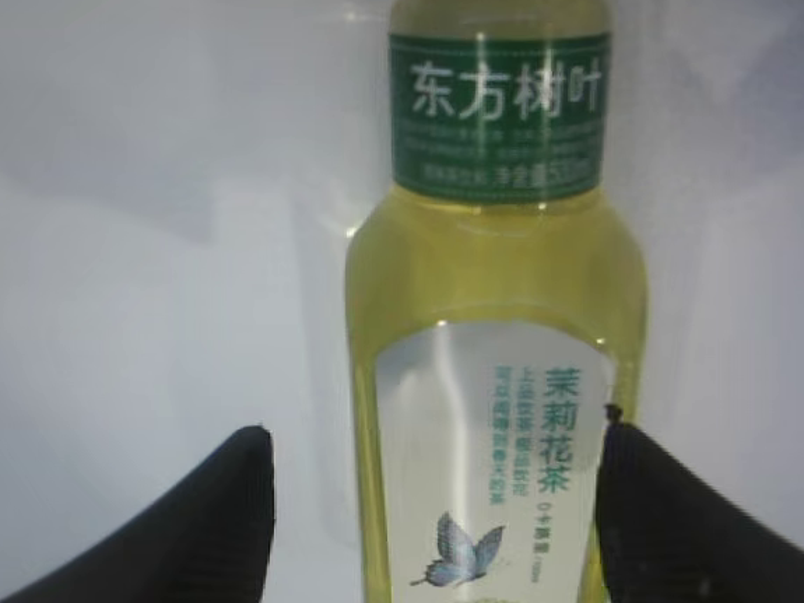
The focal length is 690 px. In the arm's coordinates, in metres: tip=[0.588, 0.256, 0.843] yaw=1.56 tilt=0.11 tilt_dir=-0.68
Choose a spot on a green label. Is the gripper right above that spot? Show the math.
Green label: pixel (498, 121)
Spot straight below the gripper: (439, 438)
Error right in the image ≈ 0.008 m
Error up in the image ≈ 0.057 m
Image right, in the arm's axes = (cos(yaw), sin(yaw)) = (cos(1.56), sin(1.56)) = (0.011, 1.000)
Image up, in the arm's axes = (-sin(yaw), cos(yaw)) = (-1.000, 0.011)
Move = error right · image right + error up · image up = 0.008 · (0.011, 1.000) + 0.057 · (-1.000, 0.011) = (-0.057, 0.009) m
New position = tip + move = (0.588, 0.256) + (-0.057, 0.009) = (0.531, 0.265) m
Length of the move = √((-0.057)² + 0.009²) = 0.058 m
Lined up (within 0.02 m)? 0.058 ≥ 0.02, so no
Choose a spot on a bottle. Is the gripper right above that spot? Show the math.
Bottle: pixel (495, 279)
Spot straight below the gripper: (439, 438)
Error right in the image ≈ 0.009 m
Error up in the image ≈ 0.031 m
Image right, in the arm's axes = (cos(yaw), sin(yaw)) = (cos(1.56), sin(1.56)) = (0.011, 1.000)
Image up, in the arm's axes = (-sin(yaw), cos(yaw)) = (-1.000, 0.011)
Move = error right · image right + error up · image up = 0.009 · (0.011, 1.000) + 0.031 · (-1.000, 0.011) = (-0.031, 0.009) m
New position = tip + move = (0.588, 0.256) + (-0.031, 0.009) = (0.557, 0.265) m
Length of the move = √((-0.031)² + 0.009²) = 0.032 m
Lined up (within 0.02 m)? 0.032 ≥ 0.02, so no
